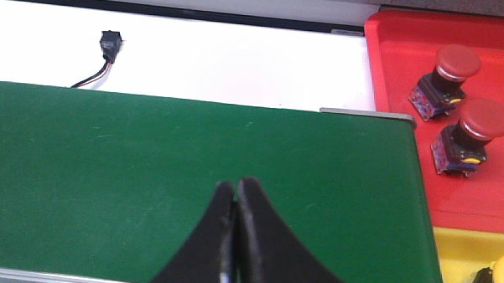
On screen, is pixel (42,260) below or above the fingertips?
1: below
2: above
1
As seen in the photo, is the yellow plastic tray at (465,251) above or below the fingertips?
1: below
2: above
1
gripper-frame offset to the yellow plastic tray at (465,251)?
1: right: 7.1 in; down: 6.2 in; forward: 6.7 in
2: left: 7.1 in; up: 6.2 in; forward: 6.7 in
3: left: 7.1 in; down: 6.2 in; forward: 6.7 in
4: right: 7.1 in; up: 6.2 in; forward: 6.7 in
1
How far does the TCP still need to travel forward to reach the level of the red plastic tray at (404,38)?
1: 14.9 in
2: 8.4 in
1
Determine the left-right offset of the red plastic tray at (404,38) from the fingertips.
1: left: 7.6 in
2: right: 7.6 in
2
